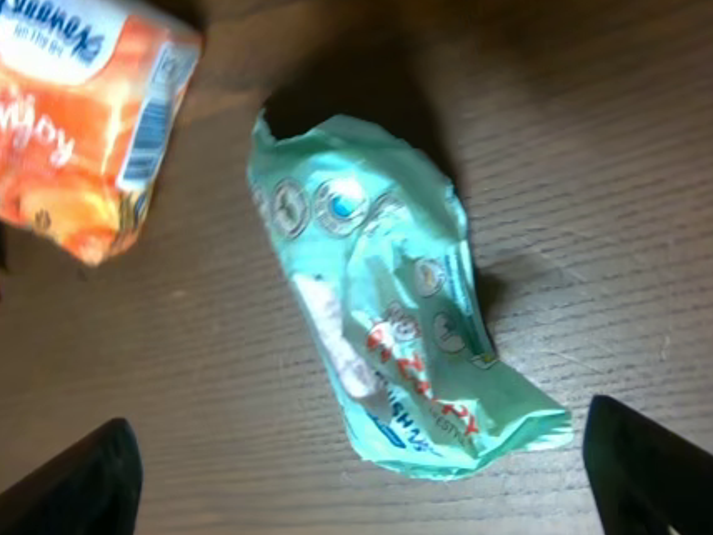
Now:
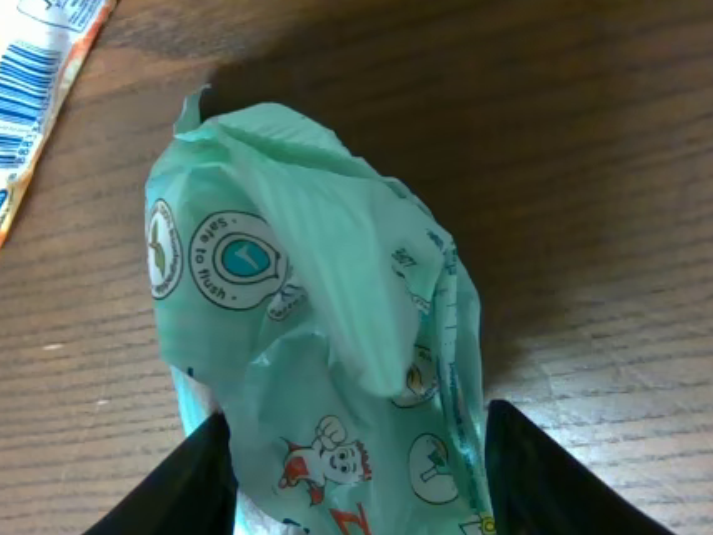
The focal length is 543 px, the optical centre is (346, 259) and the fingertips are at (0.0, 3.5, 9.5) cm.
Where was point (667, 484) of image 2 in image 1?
[602, 345]
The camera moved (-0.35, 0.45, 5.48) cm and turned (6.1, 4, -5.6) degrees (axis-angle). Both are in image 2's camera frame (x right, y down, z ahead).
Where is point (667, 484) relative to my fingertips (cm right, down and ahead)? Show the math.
Same point in image 1: (602, 345)
Lens distortion: small
With the camera's turn undone = (602, 345) rotated by (-6.1, -4, 5.6) degrees = (551, 425)
Disparity in x = 551 − 667 = -116 px
Pixels from centre = 551 − 346 = 205 px
Depth = (focal length × move right − pixels from centre × move ahead) / disparity = (543 × (-0.35) − 205 × 5.48) / (-116) = (-190.05 − 1123.4) / (-116) = -1313.45 / (-116) = 11.3 cm
Right of the camera = (x − centre x) × depth / focal length = (667 − 346) × 11.3 / 543 = 6.7 cm
Down from the camera = (y − centre y) × depth / focal length = (484 − 259) × 11.3 / 543 = 4.7 cm
Offset = (right, down, depth) − fingertips = (6.7, 4.7, 11.3) − (0.0, 3.5, 9.5) = (6.7, 1.2, 1.8) cm
Would closing now pinch that exact spot? no
